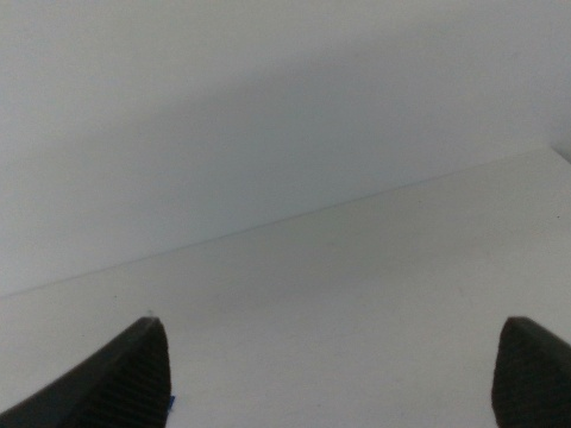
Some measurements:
sensor-to-point column 86, row 219 distance ... 67.6 cm
additional distance point column 268, row 215 beyond point column 87, row 379 ... 57.8 cm
point column 538, row 283 camera range ... 41.5 cm
point column 24, row 51 distance to camera ... 58.2 cm
more remote of point column 318, row 356 and point column 79, row 36 ... point column 79, row 36
measured distance point column 24, row 51 to point column 538, row 283 ... 55.1 cm
